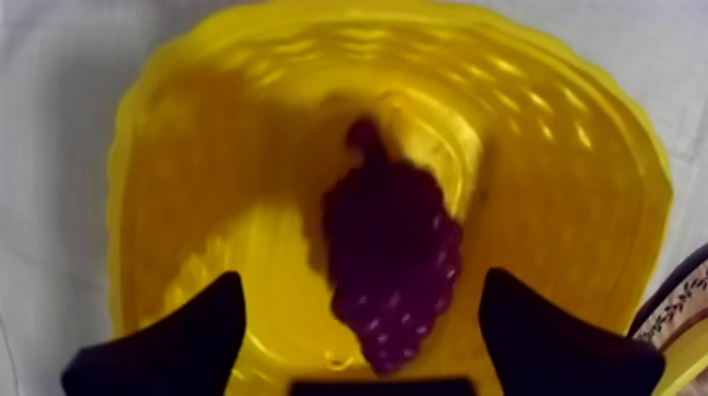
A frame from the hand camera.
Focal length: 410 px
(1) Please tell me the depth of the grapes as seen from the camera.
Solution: 182 mm.
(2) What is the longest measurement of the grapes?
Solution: 119 mm.
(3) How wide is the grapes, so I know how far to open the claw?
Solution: 64 mm.
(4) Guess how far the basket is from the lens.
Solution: 165 mm.
